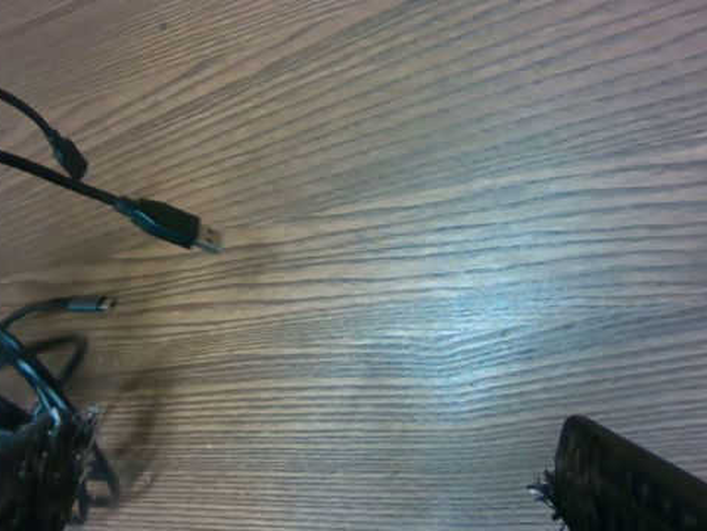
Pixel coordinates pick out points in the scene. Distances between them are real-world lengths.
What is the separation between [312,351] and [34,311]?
0.659ft

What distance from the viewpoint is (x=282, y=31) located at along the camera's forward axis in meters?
0.29

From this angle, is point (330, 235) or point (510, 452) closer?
point (510, 452)

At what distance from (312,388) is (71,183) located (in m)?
0.22

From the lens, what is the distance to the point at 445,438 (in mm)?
220

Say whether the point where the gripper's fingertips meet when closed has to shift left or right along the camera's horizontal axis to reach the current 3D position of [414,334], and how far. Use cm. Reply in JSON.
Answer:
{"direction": "right", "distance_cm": 3.5}

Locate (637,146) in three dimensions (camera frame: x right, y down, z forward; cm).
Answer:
(12.8, -5.4, 22.2)

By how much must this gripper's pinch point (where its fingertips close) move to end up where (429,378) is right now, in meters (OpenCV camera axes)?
(0.041, 0.019, 0.132)

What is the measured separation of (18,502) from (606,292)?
0.711 ft

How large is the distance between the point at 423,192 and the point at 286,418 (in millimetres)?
134

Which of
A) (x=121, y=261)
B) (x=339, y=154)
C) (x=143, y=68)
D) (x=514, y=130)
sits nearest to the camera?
(x=514, y=130)

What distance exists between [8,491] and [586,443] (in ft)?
0.32

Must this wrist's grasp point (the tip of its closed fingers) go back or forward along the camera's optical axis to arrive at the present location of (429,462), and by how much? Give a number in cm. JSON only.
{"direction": "forward", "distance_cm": 12.5}

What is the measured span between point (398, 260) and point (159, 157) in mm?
172

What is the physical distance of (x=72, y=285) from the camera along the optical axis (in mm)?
300

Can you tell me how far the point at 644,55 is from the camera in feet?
0.75

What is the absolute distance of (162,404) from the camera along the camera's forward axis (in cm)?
26.4

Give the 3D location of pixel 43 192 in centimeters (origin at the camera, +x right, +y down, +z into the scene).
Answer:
(-22.0, -5.2, 32.5)

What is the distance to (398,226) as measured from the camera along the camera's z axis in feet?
0.81

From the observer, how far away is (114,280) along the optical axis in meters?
0.29

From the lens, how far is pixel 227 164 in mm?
284

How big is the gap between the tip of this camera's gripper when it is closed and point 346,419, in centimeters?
14.5

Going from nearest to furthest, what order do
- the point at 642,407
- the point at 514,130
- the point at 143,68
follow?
the point at 642,407, the point at 514,130, the point at 143,68

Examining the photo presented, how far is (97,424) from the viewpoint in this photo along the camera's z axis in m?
0.27

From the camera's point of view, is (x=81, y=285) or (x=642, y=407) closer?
(x=642, y=407)

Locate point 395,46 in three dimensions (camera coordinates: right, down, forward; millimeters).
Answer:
(23, -122, 267)

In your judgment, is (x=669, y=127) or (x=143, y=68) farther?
(x=143, y=68)
